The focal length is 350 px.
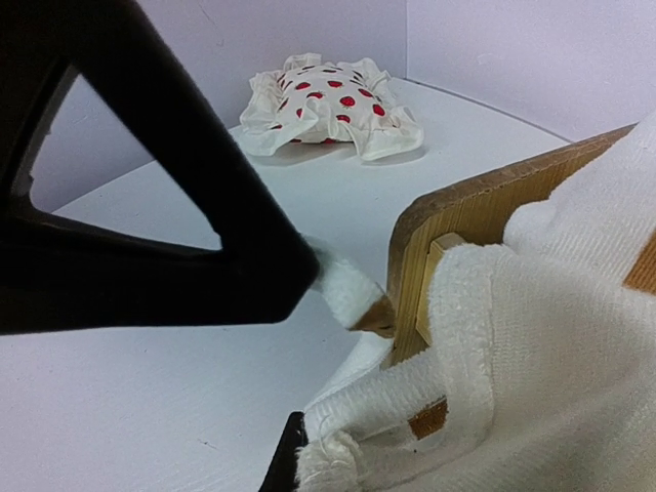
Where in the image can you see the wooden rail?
(461, 227)

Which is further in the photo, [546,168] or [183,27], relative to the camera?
[183,27]

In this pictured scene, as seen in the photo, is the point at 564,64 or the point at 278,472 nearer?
the point at 278,472

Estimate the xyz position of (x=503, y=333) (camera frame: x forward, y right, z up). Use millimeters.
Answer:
(68, 39, -19)

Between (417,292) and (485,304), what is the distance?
0.180 feet

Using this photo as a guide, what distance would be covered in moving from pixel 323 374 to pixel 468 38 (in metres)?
0.545

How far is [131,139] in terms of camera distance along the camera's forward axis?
0.389 meters

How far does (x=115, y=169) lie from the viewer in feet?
1.284

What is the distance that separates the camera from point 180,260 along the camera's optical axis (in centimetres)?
5.7

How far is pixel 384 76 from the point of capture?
424mm

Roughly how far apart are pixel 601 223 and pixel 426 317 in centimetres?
7.6

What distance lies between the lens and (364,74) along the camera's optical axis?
0.462 metres

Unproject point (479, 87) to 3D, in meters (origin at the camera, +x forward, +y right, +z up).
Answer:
(0.500, 0.260, 0.262)

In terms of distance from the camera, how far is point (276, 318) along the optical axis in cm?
6.7

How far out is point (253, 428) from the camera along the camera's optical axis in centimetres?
16.3

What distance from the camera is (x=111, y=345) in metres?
0.205

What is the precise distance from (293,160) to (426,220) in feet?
0.895

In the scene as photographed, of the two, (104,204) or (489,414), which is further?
(104,204)
